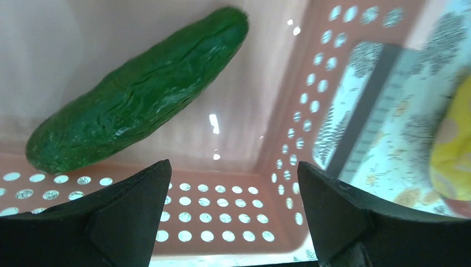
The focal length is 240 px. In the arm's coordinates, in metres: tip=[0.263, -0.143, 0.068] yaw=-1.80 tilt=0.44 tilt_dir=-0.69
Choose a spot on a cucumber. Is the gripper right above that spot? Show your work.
Cucumber: at (144, 92)
Where the gripper would land: (219, 126)
Offset right in the picture ≈ -0.048 m
Offset up in the picture ≈ 0.043 m
Picture right, in the arm's axes = (cos(yaw), sin(yaw)) = (cos(-1.80), sin(-1.80)) = (-0.227, -0.974)
Picture up, in the arm's axes = (-sin(yaw), cos(yaw)) = (0.974, -0.227)
Move = offset right · picture right + offset up · picture up = -0.048 · (-0.227, -0.974) + 0.043 · (0.974, -0.227) = (0.053, 0.037) m
New position = tip + move = (0.263, -0.143) + (0.053, 0.037) = (0.316, -0.106) m
Distance to move = √(0.053² + 0.037²) = 0.065 m
Lined up (within 0.02 m)? 0.065 ≥ 0.02, so no
